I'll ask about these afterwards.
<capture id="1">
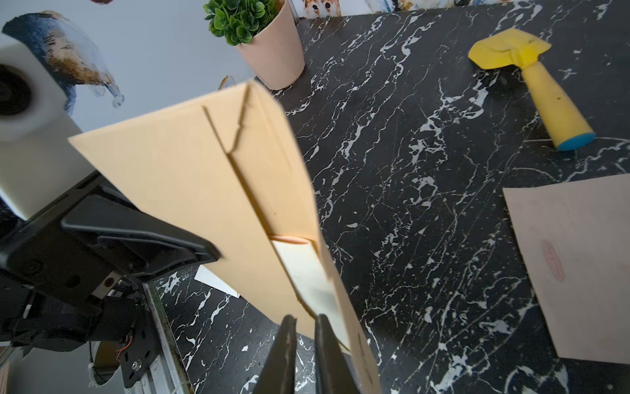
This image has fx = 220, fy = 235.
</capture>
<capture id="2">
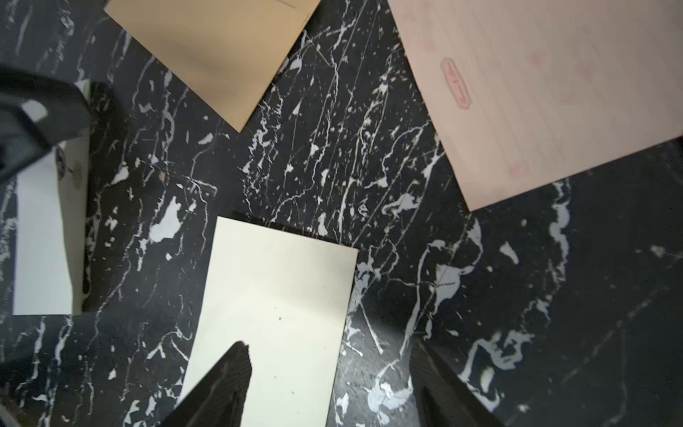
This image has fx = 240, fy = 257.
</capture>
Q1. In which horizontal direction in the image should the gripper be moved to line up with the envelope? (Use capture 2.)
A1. left

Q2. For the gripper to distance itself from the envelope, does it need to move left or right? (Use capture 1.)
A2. right

